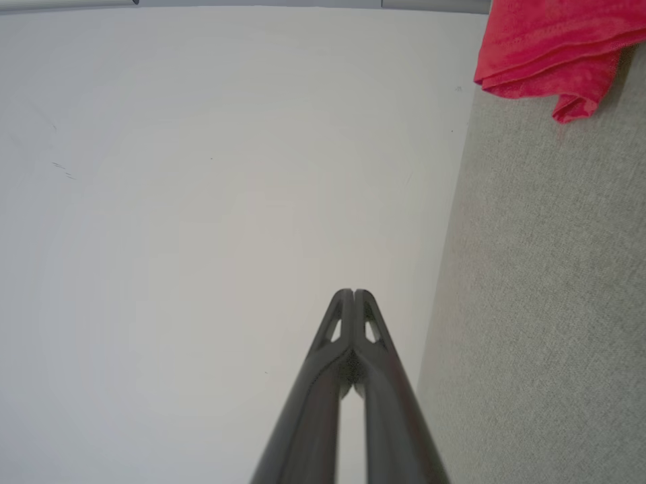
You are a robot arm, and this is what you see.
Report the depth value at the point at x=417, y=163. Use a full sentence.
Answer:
The distance from the camera to the point at x=417, y=163 comes out to 58.8 cm.
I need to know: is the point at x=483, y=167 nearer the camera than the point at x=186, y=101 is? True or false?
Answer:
true
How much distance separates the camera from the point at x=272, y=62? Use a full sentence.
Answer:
The point at x=272, y=62 is at a depth of 55.3 cm.
